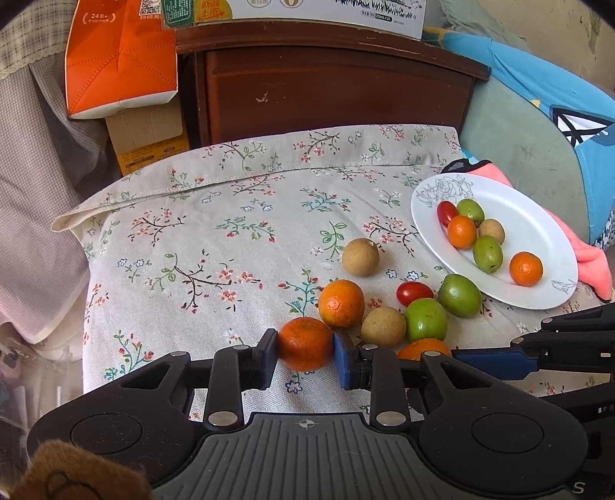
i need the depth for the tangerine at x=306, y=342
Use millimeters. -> 142 millimeters
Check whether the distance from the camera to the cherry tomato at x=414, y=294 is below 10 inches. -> yes
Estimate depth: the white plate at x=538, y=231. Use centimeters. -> 25.4 centimeters
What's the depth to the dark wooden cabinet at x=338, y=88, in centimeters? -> 31.4 centimeters
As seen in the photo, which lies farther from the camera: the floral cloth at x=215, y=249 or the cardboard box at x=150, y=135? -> the cardboard box
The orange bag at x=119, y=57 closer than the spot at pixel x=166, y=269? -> no
